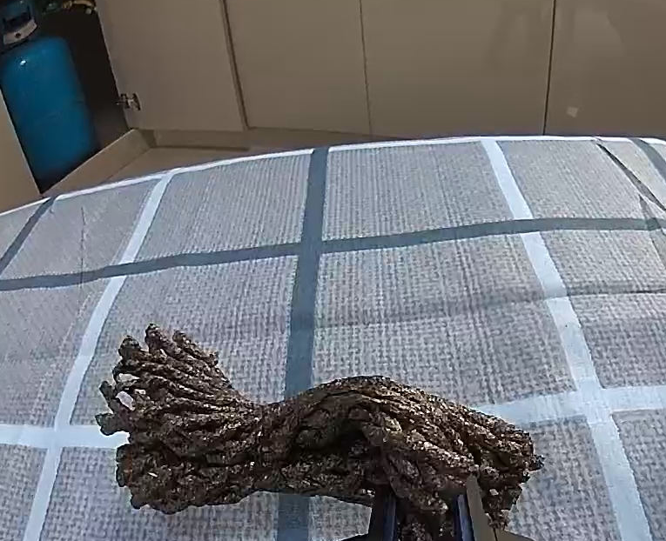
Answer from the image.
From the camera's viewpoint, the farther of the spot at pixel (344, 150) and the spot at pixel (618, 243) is the spot at pixel (344, 150).
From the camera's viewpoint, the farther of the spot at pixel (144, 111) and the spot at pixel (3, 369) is the spot at pixel (144, 111).
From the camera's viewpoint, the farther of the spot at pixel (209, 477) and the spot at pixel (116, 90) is the spot at pixel (116, 90).
